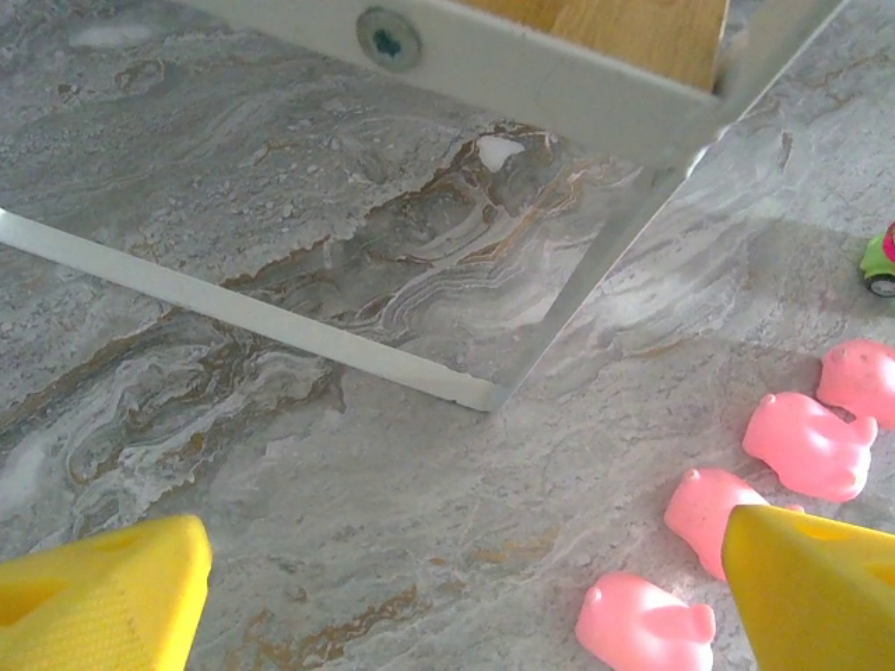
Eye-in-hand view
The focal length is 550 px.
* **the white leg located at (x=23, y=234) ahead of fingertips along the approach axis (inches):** 5.2
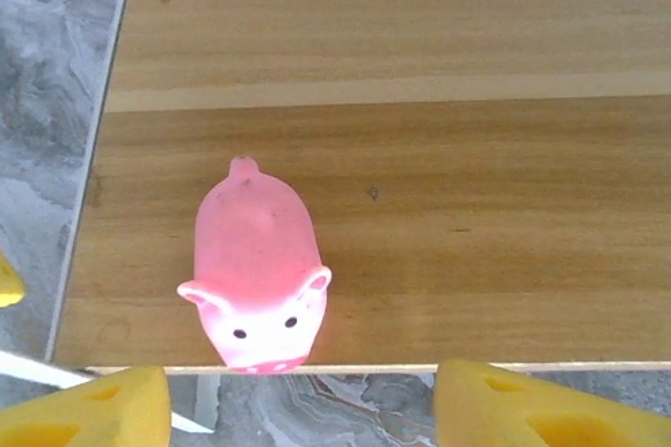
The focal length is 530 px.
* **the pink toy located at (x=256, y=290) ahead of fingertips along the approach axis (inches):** 0.9
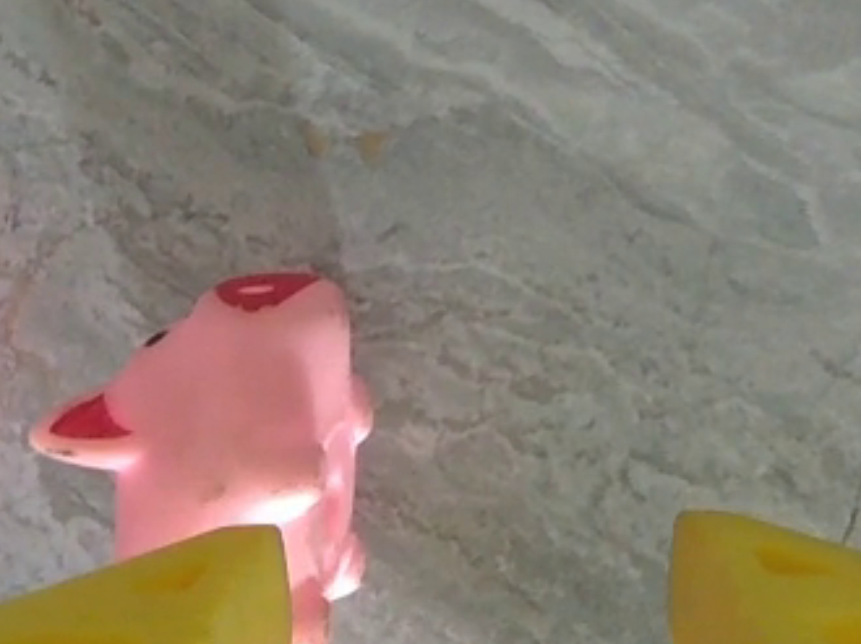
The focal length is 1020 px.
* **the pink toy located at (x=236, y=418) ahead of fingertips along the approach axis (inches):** 0.8
